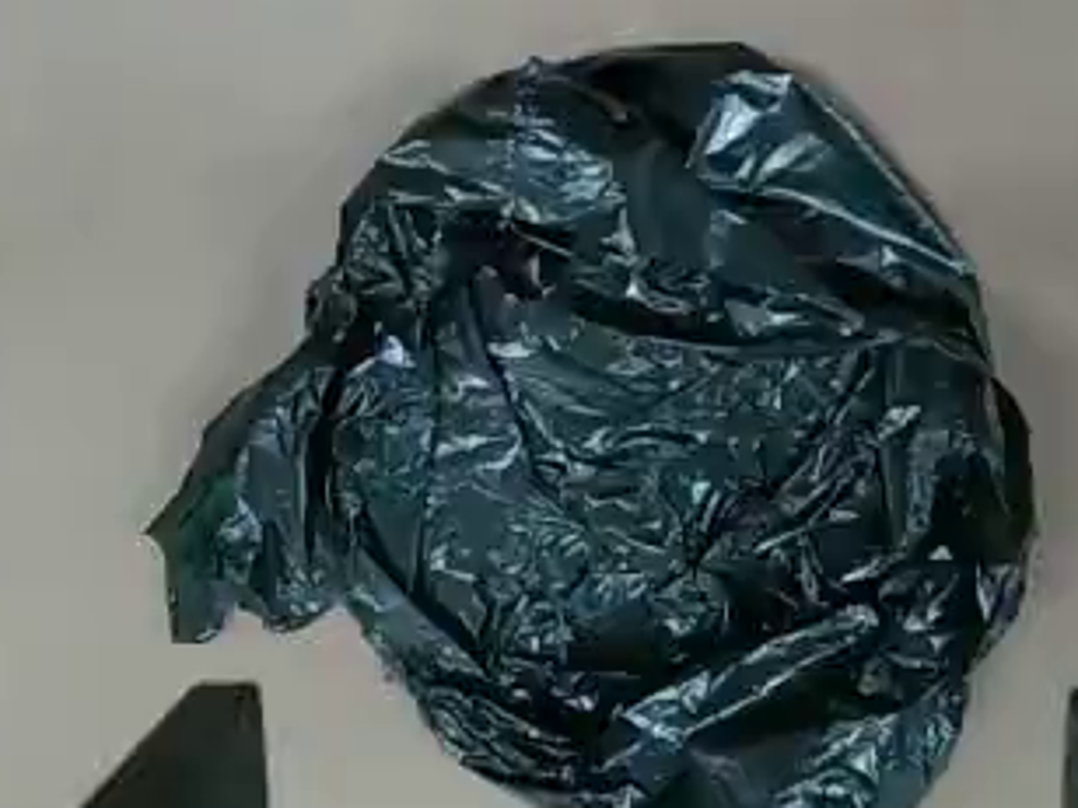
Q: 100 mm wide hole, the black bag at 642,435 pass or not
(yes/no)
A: No
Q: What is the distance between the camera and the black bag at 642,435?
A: The camera is 620 mm from the black bag at 642,435.
